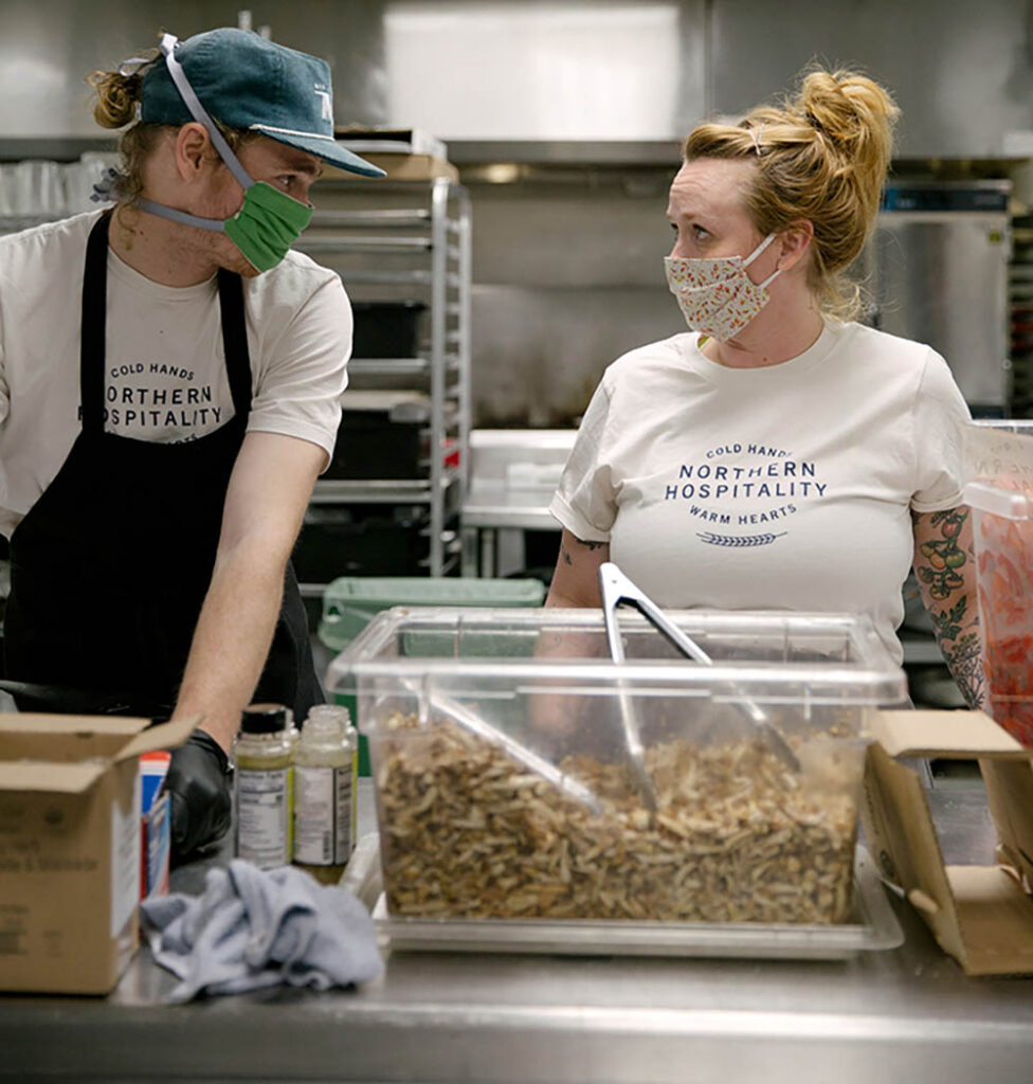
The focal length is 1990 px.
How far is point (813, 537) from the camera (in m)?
2.093
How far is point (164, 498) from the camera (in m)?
2.268
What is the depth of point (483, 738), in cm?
151.4
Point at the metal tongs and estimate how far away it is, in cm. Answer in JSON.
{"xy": [682, 643], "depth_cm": 163.0}
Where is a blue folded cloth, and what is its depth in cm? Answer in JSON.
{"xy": [261, 933], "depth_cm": 146.7}
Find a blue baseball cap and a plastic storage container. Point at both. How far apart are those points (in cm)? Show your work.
Blue baseball cap: at (253, 92), depth ≈ 213.6 cm
Plastic storage container: at (566, 777), depth ≈ 150.4 cm
Gap in the image plane ≈ 73.3 cm
Depth gap = 213.6 - 150.4 = 63.2 cm
Straight-line distance = sqrt(gap in the image plane^2 + depth gap^2) = sqrt(73.3^2 + 63.2^2) = 96.8 cm
